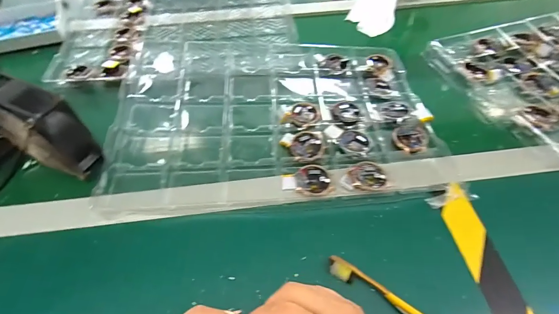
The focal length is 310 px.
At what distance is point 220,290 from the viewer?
0.315 m

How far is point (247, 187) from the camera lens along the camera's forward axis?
1.250 ft

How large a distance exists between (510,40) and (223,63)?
1.711 ft

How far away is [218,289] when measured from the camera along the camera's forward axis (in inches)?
12.42

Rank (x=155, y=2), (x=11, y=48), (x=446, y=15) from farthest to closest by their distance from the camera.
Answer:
1. (x=446, y=15)
2. (x=155, y=2)
3. (x=11, y=48)

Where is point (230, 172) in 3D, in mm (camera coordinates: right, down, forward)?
(-63, 20, 396)

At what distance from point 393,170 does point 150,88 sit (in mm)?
378

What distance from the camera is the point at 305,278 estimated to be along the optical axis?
322 mm

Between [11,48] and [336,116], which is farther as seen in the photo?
[11,48]

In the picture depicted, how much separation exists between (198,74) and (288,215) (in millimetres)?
280

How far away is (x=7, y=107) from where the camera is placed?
12.53 inches

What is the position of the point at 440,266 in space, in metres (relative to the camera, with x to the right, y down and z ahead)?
(0.173, 0.117, 0.327)

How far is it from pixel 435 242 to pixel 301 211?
0.505ft

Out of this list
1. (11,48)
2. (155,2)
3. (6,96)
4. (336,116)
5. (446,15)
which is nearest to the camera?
(6,96)

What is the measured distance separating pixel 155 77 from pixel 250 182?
0.244 m

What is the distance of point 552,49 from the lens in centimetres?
54.8

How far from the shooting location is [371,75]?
51.6 cm

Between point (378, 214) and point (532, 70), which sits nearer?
point (378, 214)

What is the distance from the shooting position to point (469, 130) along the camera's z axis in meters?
0.502

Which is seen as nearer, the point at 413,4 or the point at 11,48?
the point at 11,48

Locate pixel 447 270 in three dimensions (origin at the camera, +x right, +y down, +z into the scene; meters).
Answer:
(0.178, 0.121, 0.324)

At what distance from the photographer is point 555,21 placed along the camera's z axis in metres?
0.594

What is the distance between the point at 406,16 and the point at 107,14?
2.198 feet
